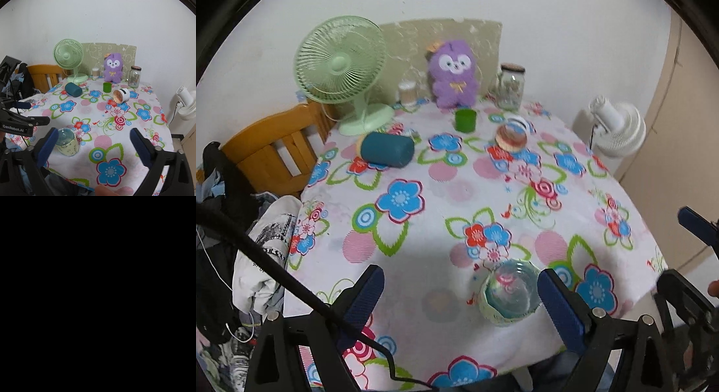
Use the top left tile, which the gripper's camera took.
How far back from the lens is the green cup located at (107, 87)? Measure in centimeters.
53.1
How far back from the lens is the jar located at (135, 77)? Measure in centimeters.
56.8
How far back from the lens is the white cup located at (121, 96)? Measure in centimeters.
42.2
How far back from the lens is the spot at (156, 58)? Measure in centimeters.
57.6
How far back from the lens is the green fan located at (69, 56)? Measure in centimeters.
52.6
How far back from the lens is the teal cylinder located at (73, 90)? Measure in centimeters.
48.5
